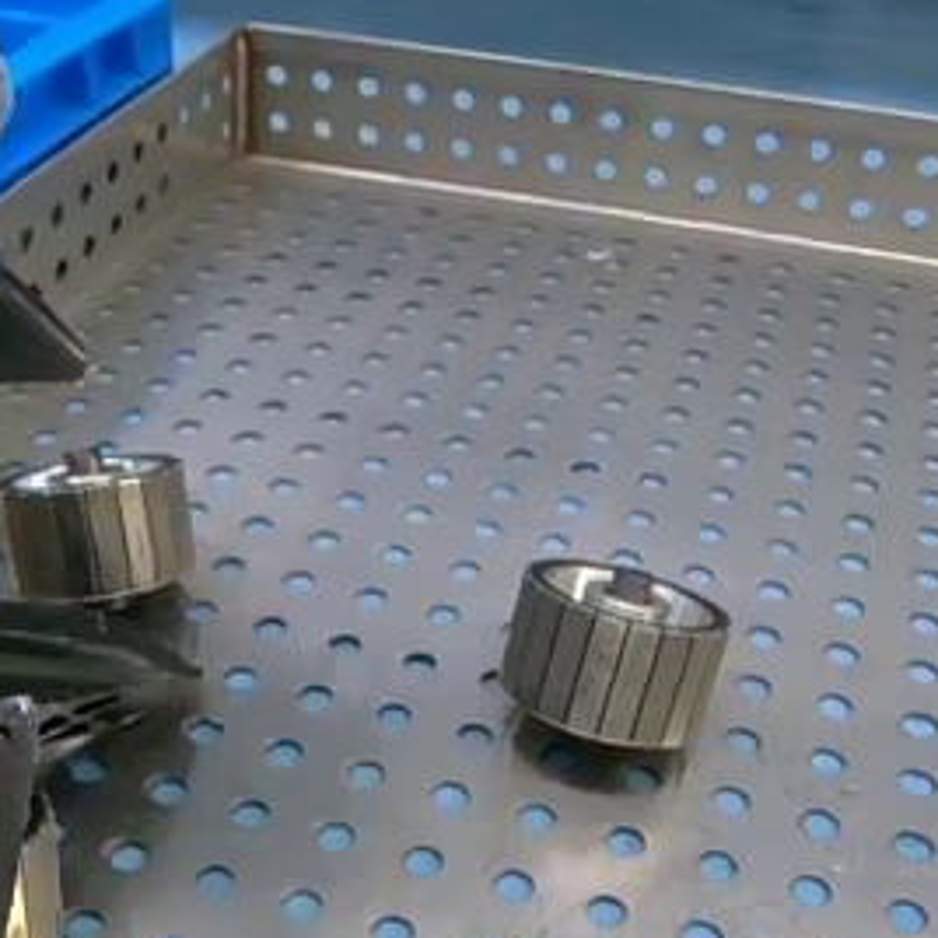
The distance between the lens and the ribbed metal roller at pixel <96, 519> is two hundred fifty-six millimetres.
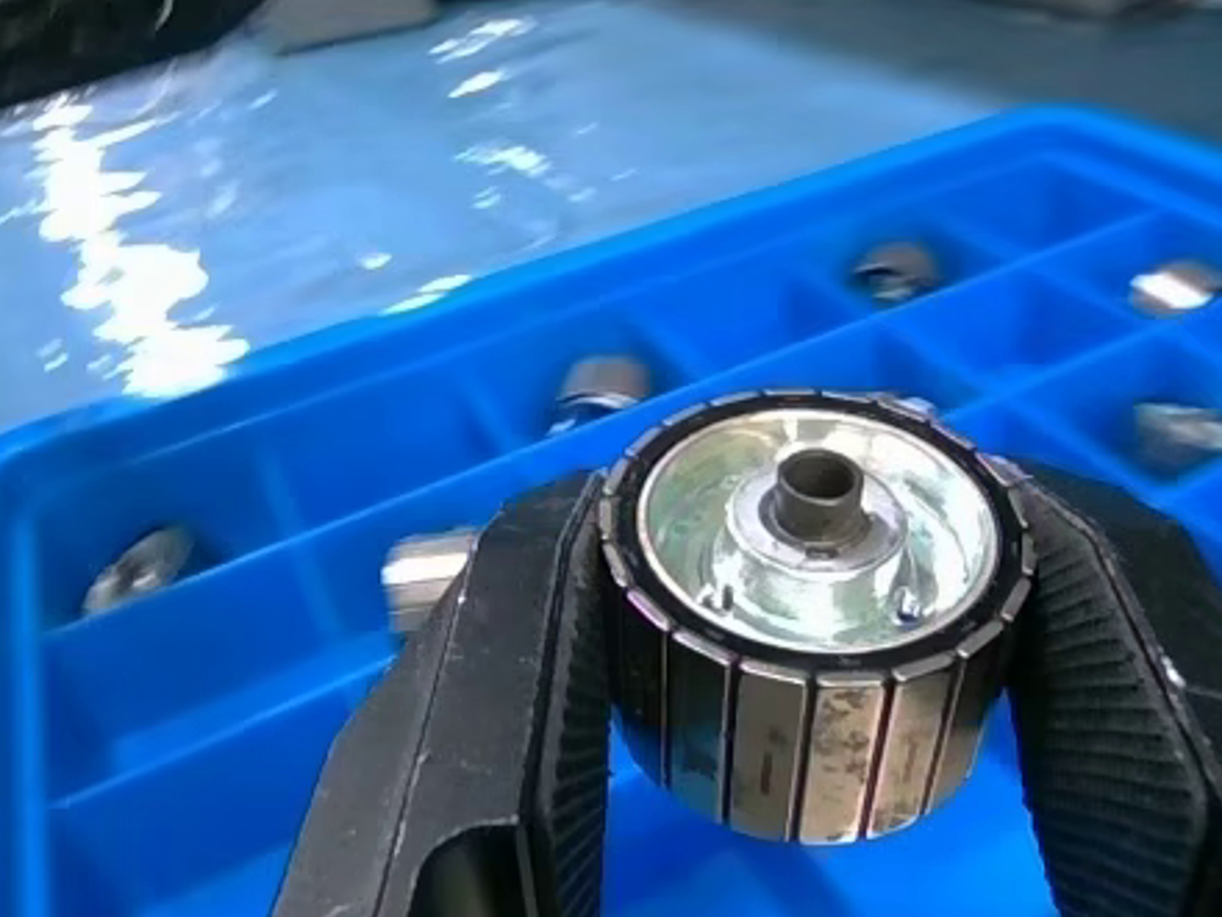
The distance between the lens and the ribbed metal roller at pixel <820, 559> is eighty-four millimetres.
